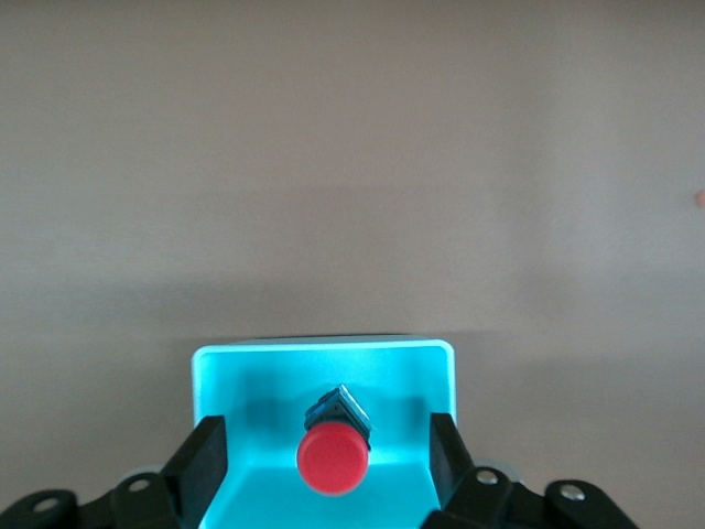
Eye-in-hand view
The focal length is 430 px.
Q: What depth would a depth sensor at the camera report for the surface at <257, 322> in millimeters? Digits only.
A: 302
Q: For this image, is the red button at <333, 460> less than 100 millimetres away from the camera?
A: Nope.
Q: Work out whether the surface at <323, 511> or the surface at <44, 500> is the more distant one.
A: surface at <323, 511>
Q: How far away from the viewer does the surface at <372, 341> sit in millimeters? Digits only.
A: 256
